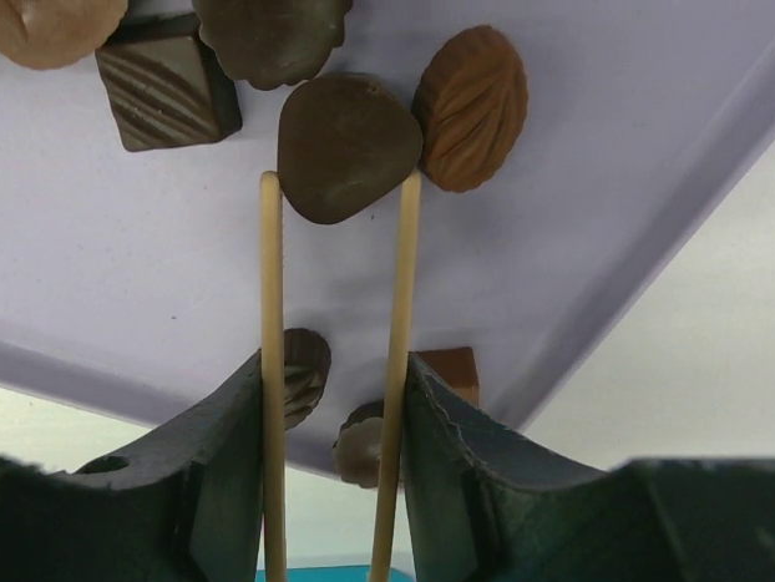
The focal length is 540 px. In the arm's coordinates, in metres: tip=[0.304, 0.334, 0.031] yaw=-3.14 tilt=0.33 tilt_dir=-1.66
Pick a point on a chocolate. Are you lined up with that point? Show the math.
Chocolate: pixel (348, 140)
Spot straight below the gripper: (332, 322)
Offset right in the picture ≈ 0.003 m
Offset up in the picture ≈ 0.062 m
Picture right, in the arm's axes = (cos(yaw), sin(yaw)) = (cos(-3.14), sin(-3.14)) = (-1.000, -0.002)
Picture up, in the arm's axes = (-sin(yaw), cos(yaw)) = (0.002, -1.000)
Move = offset right × picture right + offset up × picture up = 0.003 × (-1.000, -0.002) + 0.062 × (0.002, -1.000) = (-0.003, -0.062) m
New position = tip + move = (0.304, 0.334) + (-0.003, -0.062) = (0.301, 0.272) m
Distance to move = √((-0.003)² + (-0.062)²) = 0.062 m
Lined up (within 0.02 m)? 0.062 ≥ 0.02, so no
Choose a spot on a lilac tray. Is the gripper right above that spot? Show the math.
Lilac tray: pixel (36, 258)
Spot straight below the gripper: (332, 322)
Offset right in the picture ≈ -0.085 m
Offset up in the picture ≈ 0.022 m
Picture right, in the arm's axes = (cos(yaw), sin(yaw)) = (cos(-3.14), sin(-3.14)) = (-1.000, -0.002)
Picture up, in the arm's axes = (-sin(yaw), cos(yaw)) = (0.002, -1.000)
Move = offset right × picture right + offset up × picture up = -0.085 × (-1.000, -0.002) + 0.022 × (0.002, -1.000) = (0.085, -0.022) m
New position = tip + move = (0.304, 0.334) + (0.085, -0.022) = (0.389, 0.312) m
Distance to move = √(0.085² + (-0.022)²) = 0.088 m
Lined up (within 0.02 m)? 0.088 ≥ 0.02, so no
